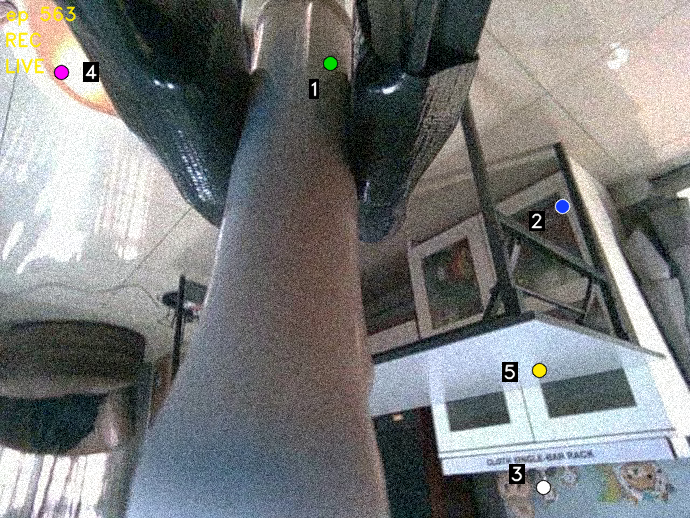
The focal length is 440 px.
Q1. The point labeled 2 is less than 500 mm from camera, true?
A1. no

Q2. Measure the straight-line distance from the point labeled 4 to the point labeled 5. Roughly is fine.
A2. 1001 mm

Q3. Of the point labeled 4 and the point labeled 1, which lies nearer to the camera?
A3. the point labeled 1

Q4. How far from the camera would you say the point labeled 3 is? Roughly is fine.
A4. 1359 mm

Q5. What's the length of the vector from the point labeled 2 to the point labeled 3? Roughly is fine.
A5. 861 mm

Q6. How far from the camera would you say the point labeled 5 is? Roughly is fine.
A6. 981 mm

